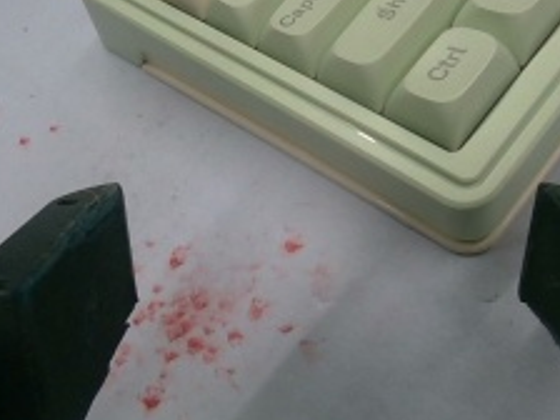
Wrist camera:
For this image, determine the depth of the keyboard.
[A] 21 cm
[B] 11 cm
B
Teleop here, how wide is the Ctrl key at (453, 86) so I can set the jaws?
[A] 4 cm
[B] 8 cm
[C] 2 cm
[D] 16 cm
C
